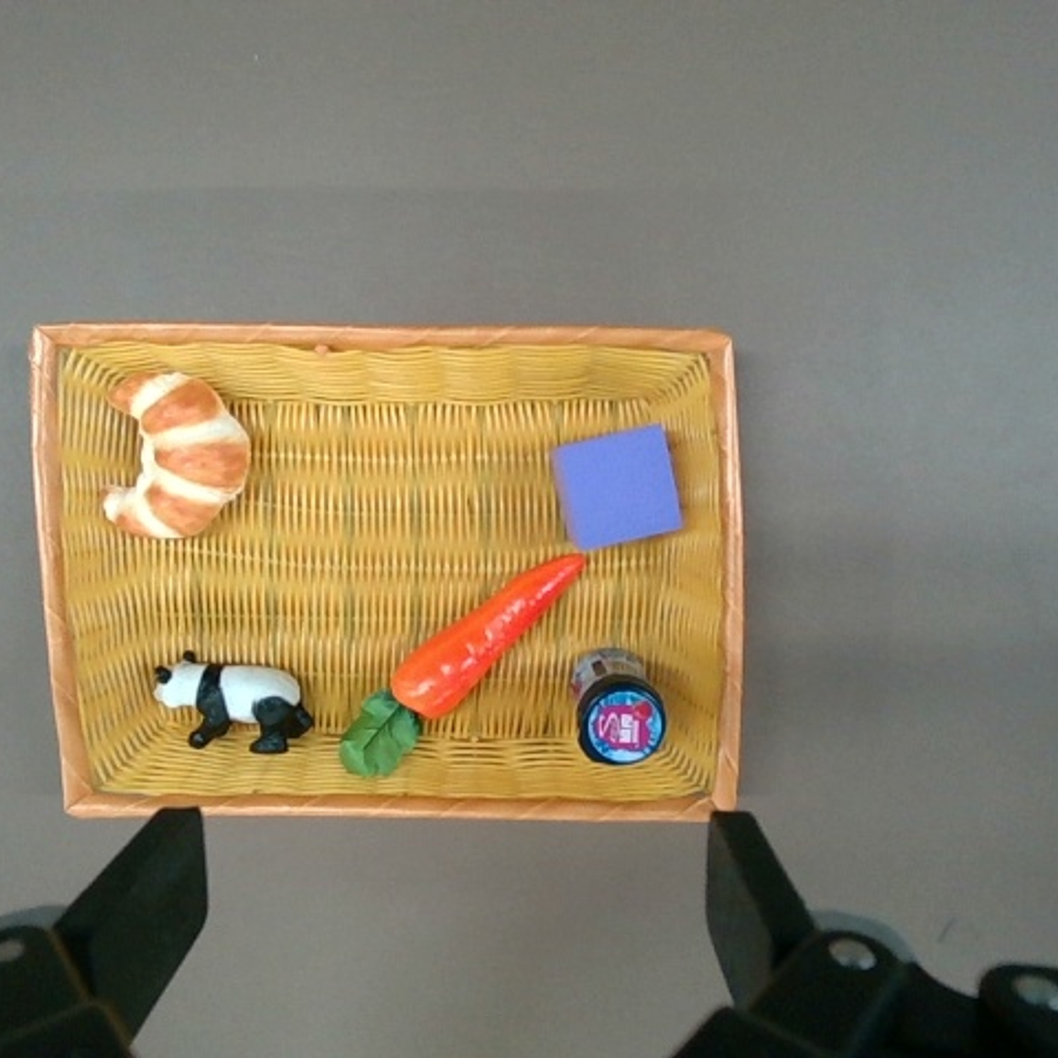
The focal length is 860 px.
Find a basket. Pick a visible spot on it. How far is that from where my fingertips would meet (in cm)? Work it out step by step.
Where the fingertips would meet: at (455, 861), depth ≈ 16.4 cm
Basket: at (397, 497), depth ≈ 54.0 cm
Ahead = object depth - fingertip depth = 54.0 - 16.4 = 37.6 cm
Right of the fingertips ≈ -6.0 cm
Down from the fingertips ≈ -8.8 cm
Straight-line distance = √(ahead² + right² + down²) = √(37.6² + (-6.0)² + (-8.8)²) = 39.1 cm
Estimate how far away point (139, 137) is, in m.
0.52
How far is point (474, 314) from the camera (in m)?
0.54
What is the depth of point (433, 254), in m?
0.53
